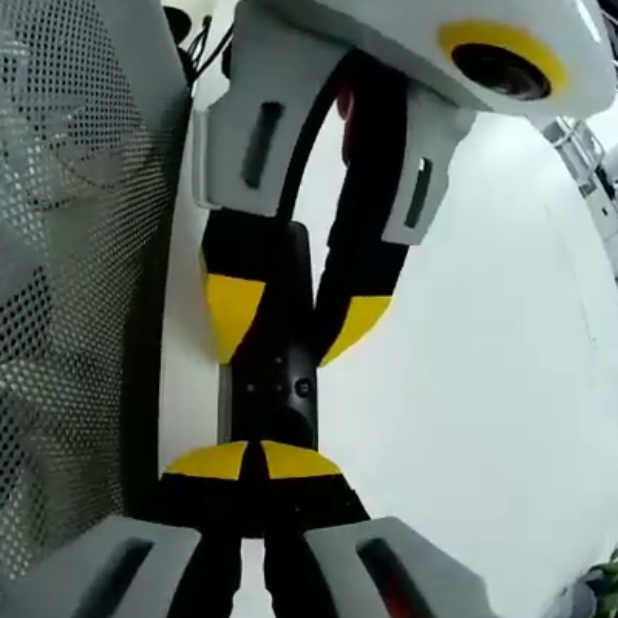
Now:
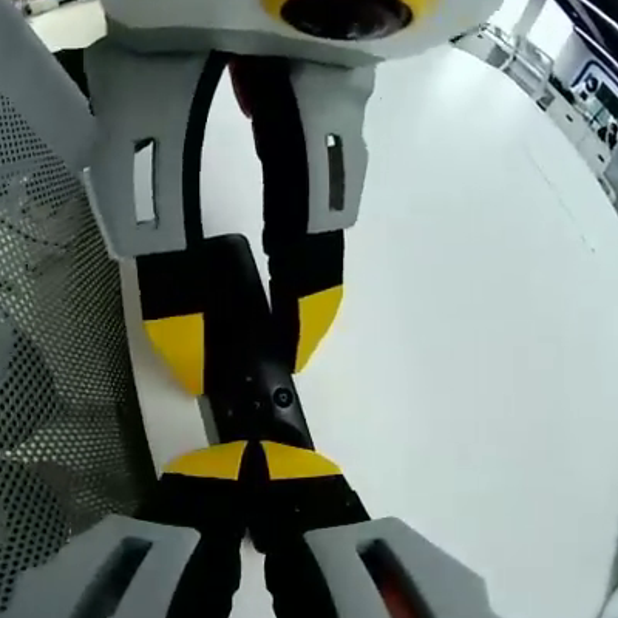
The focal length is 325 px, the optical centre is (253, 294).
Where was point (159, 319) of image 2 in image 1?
[224, 276]
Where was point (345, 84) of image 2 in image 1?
[449, 118]
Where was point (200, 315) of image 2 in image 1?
[262, 284]
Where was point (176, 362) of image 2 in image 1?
[221, 322]
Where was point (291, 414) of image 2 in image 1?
[306, 406]
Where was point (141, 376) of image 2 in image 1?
[170, 332]
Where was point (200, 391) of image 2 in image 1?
[226, 360]
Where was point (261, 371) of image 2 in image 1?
[291, 357]
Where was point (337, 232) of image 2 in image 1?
[404, 246]
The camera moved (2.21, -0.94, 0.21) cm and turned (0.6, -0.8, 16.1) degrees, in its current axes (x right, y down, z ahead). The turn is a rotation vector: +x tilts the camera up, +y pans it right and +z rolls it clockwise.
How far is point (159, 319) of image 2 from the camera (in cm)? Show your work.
In image 1: (224, 276)
Lens distortion: small
With the camera's turn undone = (224, 276) rotated by (-0.6, 0.8, -16.1) degrees = (225, 287)
Parallax in x = 225 - 159 = 66 px
Pixels from centre = 225 - 253 = -28 px
Depth = (focal length * move right - pixels from centre * move ahead) / parallax = (325 * 2.21 - (-28) * 0.21) / 66 = (718.25 - (-5.88)) / 66 = 724.13 / 66 = 11.0 cm
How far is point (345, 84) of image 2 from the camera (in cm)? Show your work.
In image 1: (449, 118)
Lens distortion: too large to triangulate
Depth ≈ 8.4 cm
